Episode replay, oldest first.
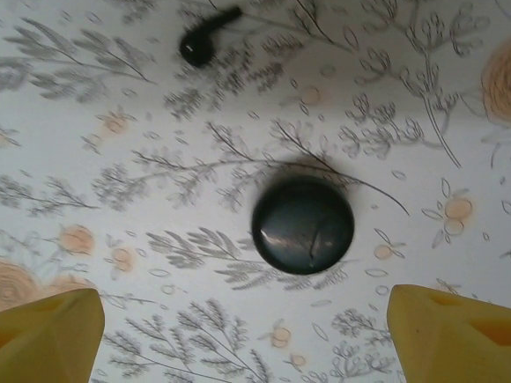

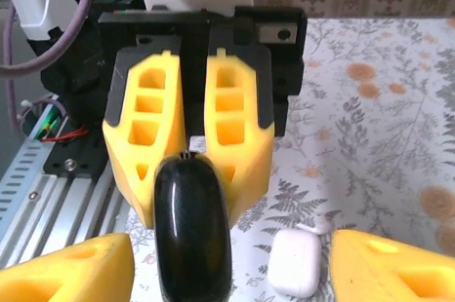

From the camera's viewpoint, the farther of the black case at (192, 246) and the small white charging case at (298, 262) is the small white charging case.
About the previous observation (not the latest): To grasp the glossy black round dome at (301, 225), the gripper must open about 4.7 centimeters.
